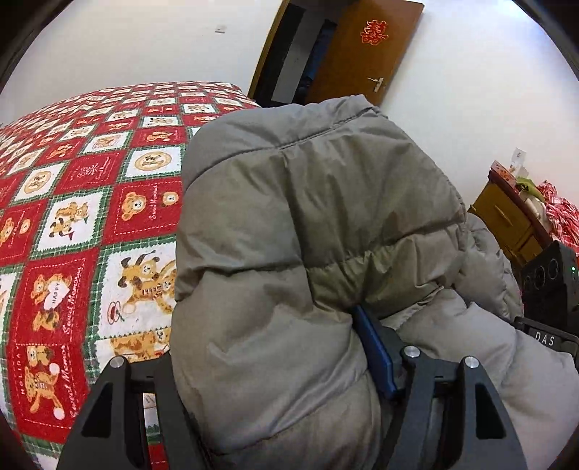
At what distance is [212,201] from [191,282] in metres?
0.031

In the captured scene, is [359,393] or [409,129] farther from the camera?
[409,129]

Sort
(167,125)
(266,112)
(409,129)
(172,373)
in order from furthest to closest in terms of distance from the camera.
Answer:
(409,129) → (167,125) → (266,112) → (172,373)

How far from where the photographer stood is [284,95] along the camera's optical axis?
10.315ft

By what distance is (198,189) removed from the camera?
0.265 ft

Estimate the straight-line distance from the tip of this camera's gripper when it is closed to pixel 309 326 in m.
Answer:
0.050

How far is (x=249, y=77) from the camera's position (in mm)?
1542

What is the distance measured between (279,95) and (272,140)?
12.922 ft

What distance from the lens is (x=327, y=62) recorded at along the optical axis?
5.743ft

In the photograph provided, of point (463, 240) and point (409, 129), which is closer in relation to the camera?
point (463, 240)

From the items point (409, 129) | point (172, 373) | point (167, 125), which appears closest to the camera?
point (172, 373)

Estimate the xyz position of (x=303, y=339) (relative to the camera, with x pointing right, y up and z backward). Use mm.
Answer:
(4, -33, -76)

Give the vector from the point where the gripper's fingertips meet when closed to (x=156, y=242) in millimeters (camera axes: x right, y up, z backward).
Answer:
(-105, 40, -19)

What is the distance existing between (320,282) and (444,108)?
179.3cm

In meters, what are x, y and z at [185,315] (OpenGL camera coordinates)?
(-0.038, -0.024, -0.071)

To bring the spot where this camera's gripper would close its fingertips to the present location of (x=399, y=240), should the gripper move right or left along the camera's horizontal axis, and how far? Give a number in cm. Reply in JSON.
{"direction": "right", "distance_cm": 5.0}

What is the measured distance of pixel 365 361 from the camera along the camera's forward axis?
0.274 feet

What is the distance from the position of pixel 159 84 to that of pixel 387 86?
172.3 cm

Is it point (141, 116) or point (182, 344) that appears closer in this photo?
point (182, 344)

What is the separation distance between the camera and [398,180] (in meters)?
0.092

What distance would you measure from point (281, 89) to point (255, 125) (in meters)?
3.935

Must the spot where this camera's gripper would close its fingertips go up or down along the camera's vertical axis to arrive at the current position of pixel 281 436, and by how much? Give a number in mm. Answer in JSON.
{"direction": "down", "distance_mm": 27}

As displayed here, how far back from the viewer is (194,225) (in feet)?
0.253

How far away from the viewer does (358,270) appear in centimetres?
9.3

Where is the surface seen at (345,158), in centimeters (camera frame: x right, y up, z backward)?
(2.3, 3.9, -8.8)

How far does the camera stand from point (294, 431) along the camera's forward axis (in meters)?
0.057

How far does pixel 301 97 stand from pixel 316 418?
4.036 metres
